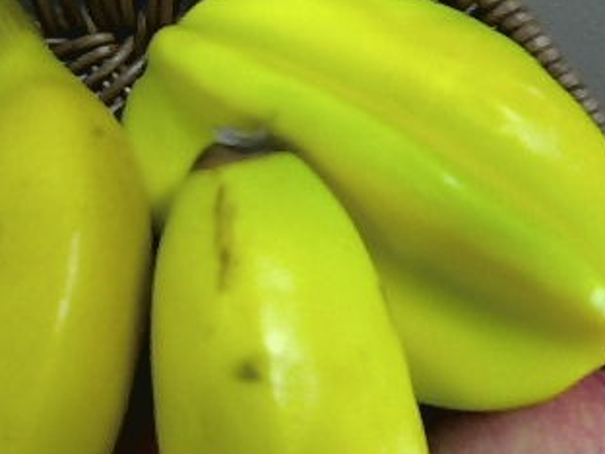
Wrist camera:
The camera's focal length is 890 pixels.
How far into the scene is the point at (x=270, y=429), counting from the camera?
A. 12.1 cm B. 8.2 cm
A

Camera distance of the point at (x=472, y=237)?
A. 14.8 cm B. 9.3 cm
A

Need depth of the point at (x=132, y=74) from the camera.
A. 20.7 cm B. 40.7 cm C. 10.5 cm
A

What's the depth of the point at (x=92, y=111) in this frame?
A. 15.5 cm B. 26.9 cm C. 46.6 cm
A

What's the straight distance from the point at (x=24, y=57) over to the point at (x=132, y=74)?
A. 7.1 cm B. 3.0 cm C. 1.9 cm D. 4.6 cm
D

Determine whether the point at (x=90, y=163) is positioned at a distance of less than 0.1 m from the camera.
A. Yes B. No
B

